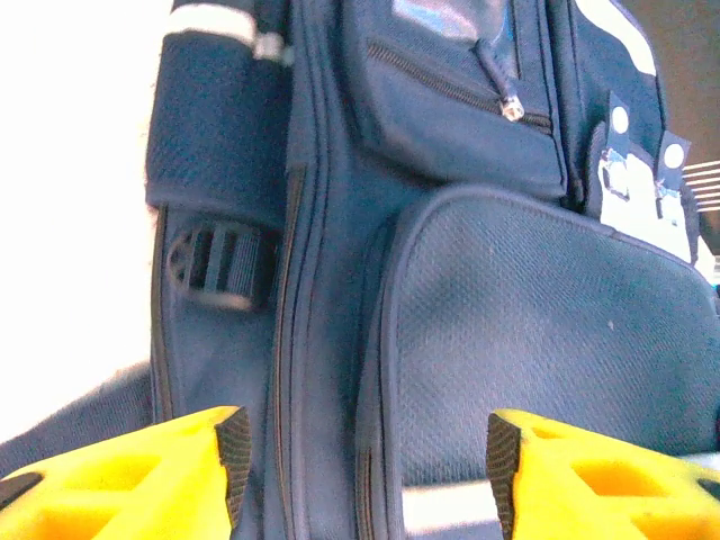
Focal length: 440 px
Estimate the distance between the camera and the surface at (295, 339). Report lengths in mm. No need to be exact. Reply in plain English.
136 mm, roughly.
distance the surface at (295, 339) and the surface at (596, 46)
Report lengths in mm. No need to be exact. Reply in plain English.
approx 265 mm
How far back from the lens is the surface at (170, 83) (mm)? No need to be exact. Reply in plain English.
About 165 mm from the camera.
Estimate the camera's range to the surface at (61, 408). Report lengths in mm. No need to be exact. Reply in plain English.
Depth: 178 mm.
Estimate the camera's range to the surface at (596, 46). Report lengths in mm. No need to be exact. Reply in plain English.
It's roughly 268 mm from the lens.
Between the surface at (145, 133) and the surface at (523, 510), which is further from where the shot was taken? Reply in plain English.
The surface at (145, 133) lies farther out.
